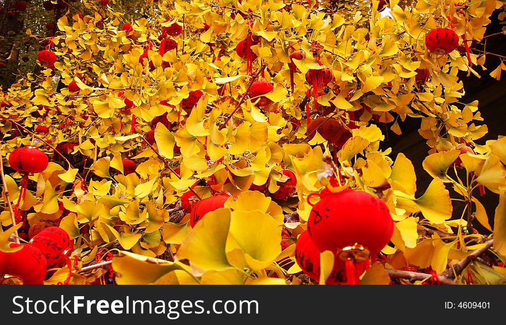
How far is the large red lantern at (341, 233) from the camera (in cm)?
33.5
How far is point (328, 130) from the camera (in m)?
0.910
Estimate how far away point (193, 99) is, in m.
1.052
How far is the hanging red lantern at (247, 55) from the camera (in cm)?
97.9
